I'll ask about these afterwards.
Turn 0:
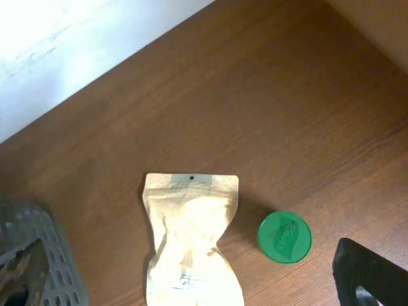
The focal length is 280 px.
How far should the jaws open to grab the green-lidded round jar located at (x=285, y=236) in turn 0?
Around 65 millimeters, I'd say.

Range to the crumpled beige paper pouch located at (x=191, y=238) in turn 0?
It's about 408 millimeters away.

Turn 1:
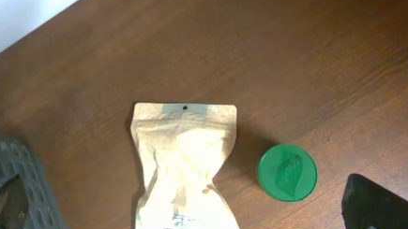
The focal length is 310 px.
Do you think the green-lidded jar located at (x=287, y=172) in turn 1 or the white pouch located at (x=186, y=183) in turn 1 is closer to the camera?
That's the green-lidded jar.

